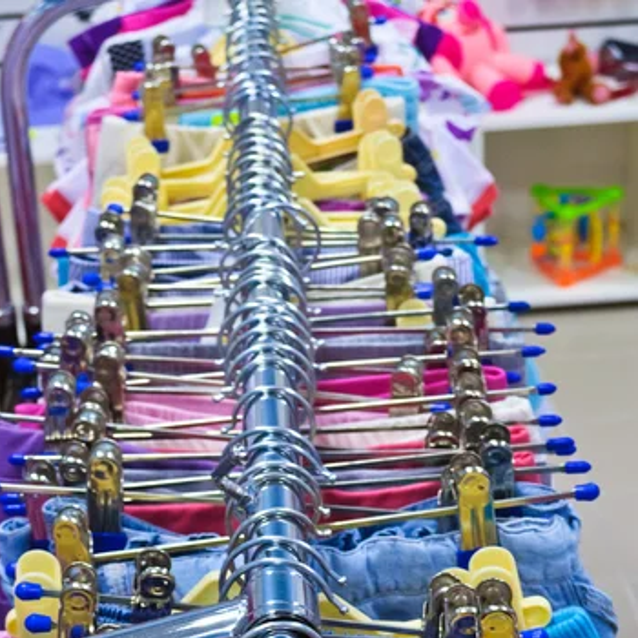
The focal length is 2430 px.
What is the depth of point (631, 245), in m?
3.876
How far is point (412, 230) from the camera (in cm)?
177.5
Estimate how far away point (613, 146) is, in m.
3.884
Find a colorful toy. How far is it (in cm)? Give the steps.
Location: (576, 232)
Endpoints: (558, 283), (591, 188)
Size in pixels = √((591 − 558)² + (283 − 188)²) = 101 px
Real size ≈ 15.5 cm
Depth = focal length × real size / size in pixels = 2430 × 15.5 / 101 = 372.9 cm
